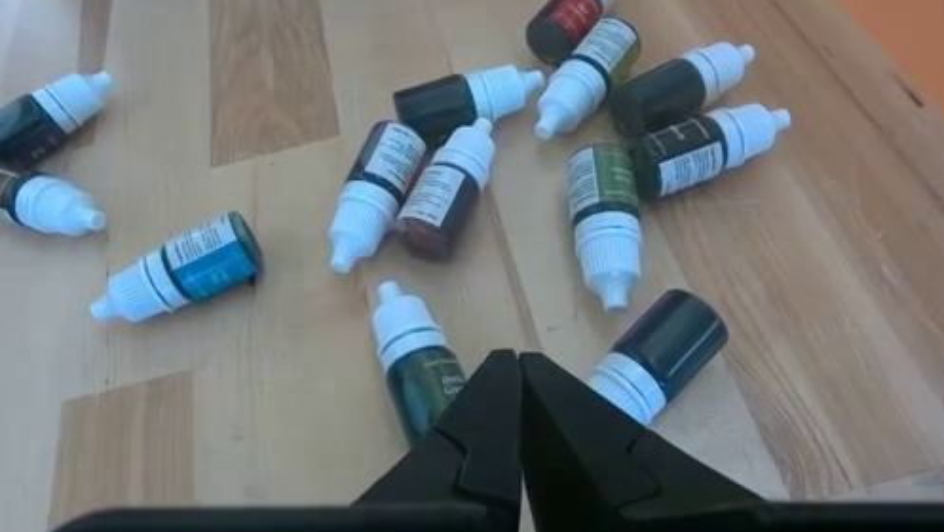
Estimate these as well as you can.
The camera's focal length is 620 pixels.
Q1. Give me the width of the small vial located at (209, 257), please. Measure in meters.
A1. 0.017m

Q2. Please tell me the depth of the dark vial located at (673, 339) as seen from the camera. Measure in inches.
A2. 5.7in

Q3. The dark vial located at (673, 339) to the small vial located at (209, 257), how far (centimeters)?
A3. 12.4cm

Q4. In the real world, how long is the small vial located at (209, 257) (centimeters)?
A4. 4.9cm

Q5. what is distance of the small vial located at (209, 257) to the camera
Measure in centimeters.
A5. 17.2cm

